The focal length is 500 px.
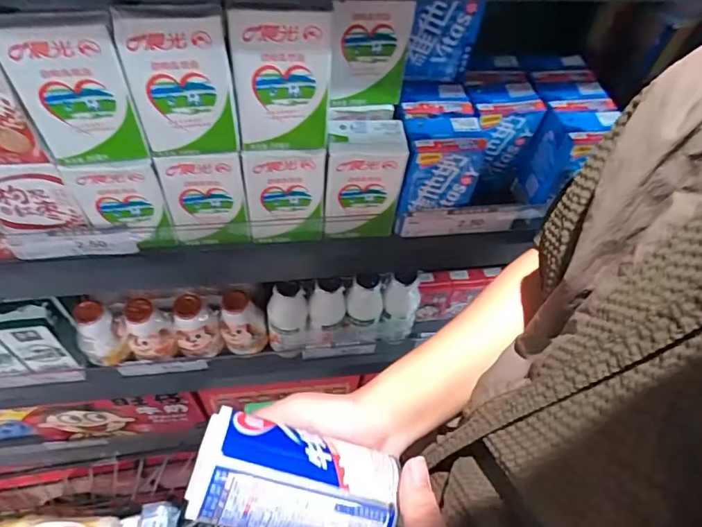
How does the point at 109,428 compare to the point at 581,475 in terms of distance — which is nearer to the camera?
the point at 581,475

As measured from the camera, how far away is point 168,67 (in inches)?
12.35

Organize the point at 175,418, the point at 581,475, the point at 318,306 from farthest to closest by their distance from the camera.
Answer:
the point at 175,418 → the point at 318,306 → the point at 581,475

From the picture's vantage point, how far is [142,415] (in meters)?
0.807

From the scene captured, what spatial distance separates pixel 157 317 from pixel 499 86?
464mm

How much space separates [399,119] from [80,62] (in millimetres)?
234

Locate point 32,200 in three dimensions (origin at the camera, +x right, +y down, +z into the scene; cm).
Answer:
(-24.9, -5.0, 38.9)

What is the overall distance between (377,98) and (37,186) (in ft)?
0.902

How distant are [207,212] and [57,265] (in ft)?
0.470

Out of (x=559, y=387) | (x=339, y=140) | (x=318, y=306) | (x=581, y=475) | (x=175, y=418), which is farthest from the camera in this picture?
(x=175, y=418)

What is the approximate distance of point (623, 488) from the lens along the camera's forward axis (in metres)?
0.203

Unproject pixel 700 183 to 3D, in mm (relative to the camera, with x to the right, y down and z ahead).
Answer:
(169, -39, 240)

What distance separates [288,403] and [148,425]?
611 mm

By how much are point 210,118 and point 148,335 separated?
365 millimetres

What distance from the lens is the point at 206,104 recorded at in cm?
33.8

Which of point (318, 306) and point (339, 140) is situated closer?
point (339, 140)

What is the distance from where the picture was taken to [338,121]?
40.3 centimetres

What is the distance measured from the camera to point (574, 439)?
23.8cm

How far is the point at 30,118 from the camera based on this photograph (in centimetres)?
32.6

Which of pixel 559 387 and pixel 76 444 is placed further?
pixel 76 444

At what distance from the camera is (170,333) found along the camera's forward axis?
62.8 centimetres

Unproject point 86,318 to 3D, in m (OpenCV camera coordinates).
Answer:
(-0.313, 0.065, 0.589)

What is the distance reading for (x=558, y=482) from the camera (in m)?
0.233
